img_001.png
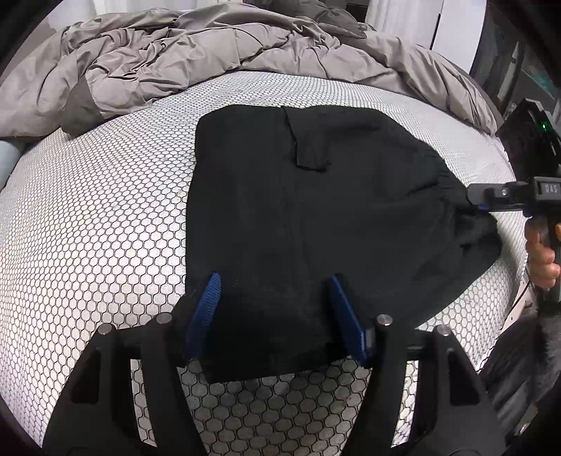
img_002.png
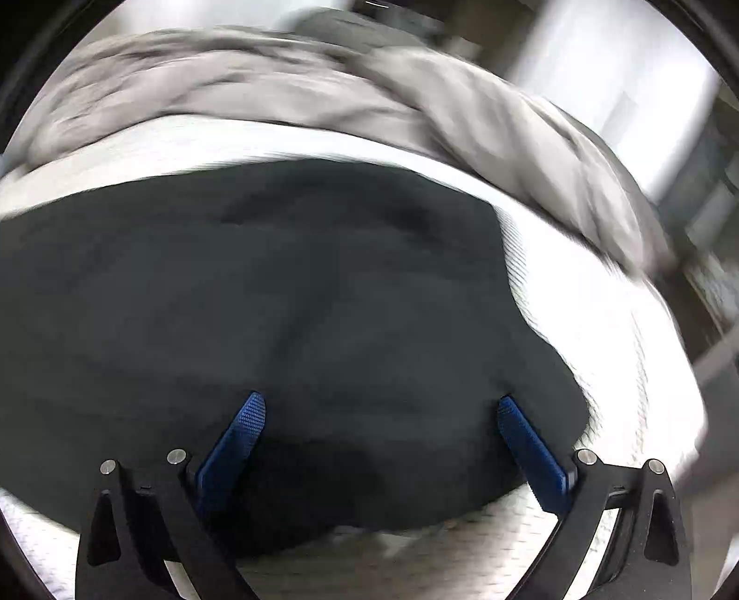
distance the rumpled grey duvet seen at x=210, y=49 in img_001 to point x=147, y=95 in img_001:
216 millimetres
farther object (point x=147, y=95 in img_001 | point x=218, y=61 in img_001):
point x=218, y=61 in img_001
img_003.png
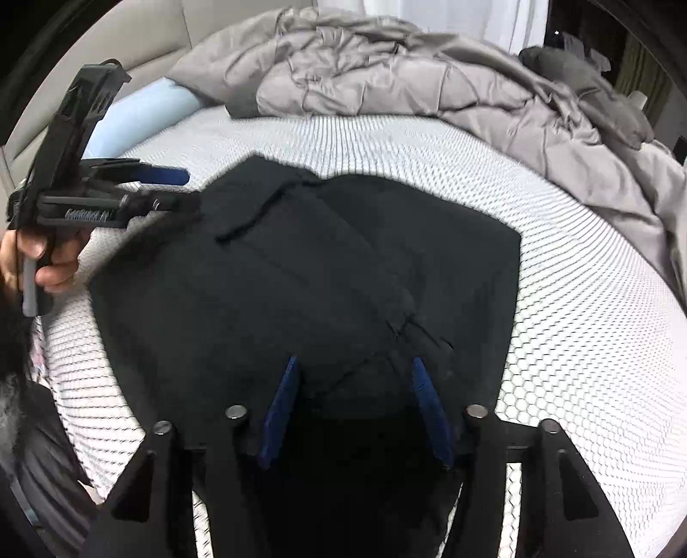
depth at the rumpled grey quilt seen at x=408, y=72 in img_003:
384 millimetres
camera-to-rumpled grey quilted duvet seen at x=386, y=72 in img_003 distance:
400 millimetres
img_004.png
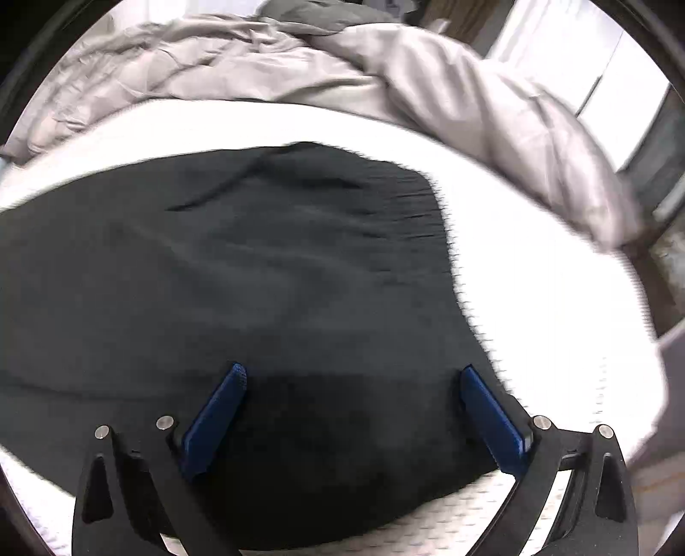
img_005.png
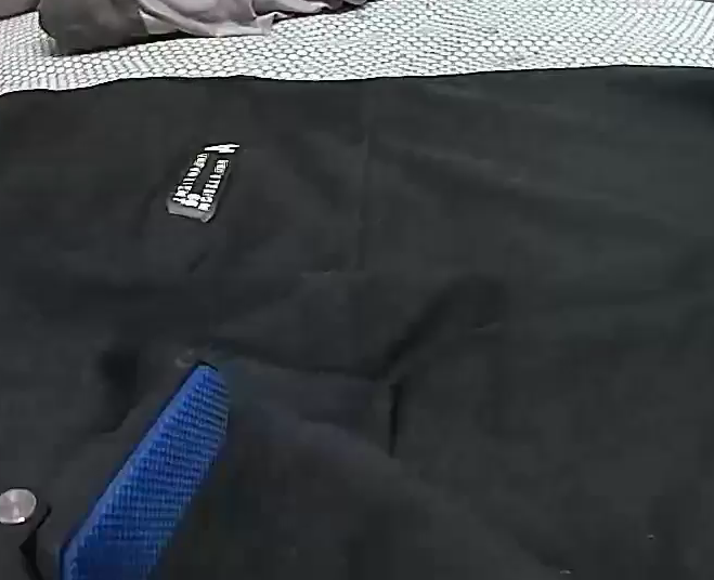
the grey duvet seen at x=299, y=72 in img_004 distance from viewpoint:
349 millimetres
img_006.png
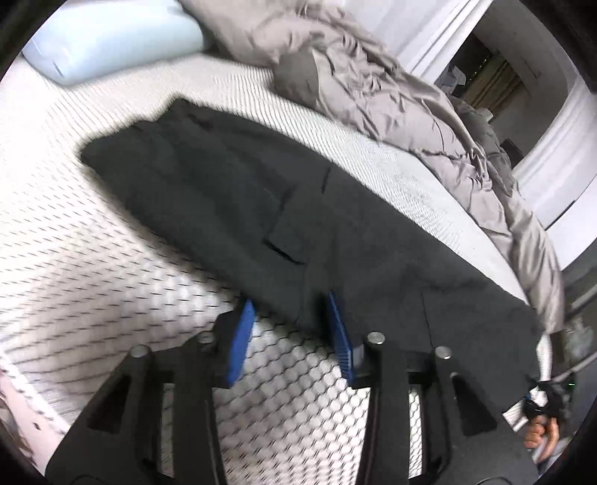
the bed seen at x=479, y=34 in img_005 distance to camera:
543 millimetres
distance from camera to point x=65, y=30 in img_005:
538 millimetres
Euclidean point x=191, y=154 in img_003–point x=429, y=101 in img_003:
452 millimetres
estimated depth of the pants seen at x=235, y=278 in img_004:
140 millimetres
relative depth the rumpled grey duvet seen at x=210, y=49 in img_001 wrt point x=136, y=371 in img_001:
304 millimetres
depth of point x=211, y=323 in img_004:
122 millimetres
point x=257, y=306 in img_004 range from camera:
132 millimetres
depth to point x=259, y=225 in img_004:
166 millimetres
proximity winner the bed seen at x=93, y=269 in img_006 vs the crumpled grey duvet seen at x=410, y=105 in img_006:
the bed
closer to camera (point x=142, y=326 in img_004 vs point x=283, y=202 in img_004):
point x=142, y=326 in img_004
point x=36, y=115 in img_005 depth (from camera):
428 millimetres
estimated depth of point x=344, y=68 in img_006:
494 millimetres
